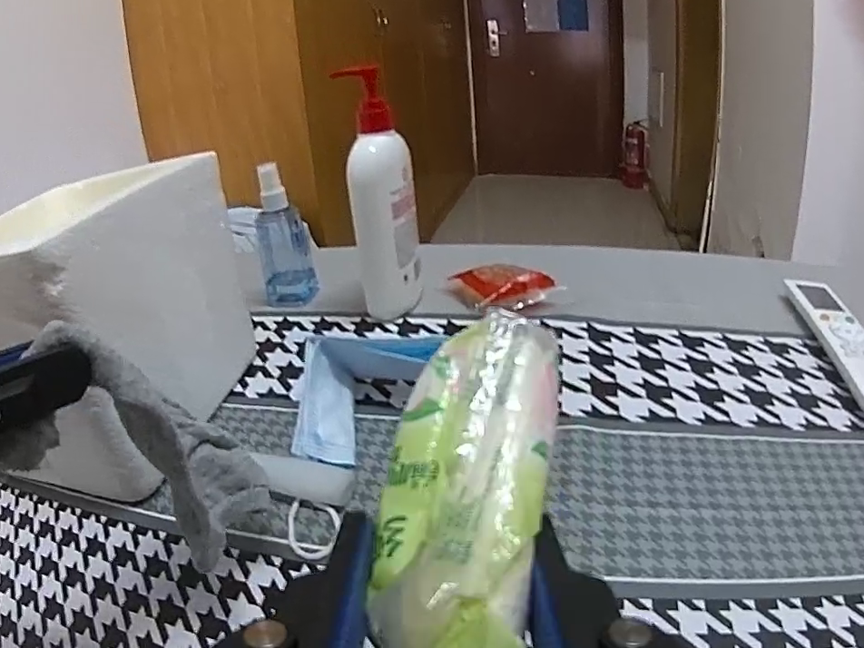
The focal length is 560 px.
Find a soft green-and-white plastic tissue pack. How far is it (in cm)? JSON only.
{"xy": [472, 495], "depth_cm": 10.4}
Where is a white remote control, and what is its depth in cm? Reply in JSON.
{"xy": [844, 331], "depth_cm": 34.5}
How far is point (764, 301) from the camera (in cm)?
43.0
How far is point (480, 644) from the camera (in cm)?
8.8
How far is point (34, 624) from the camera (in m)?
0.210
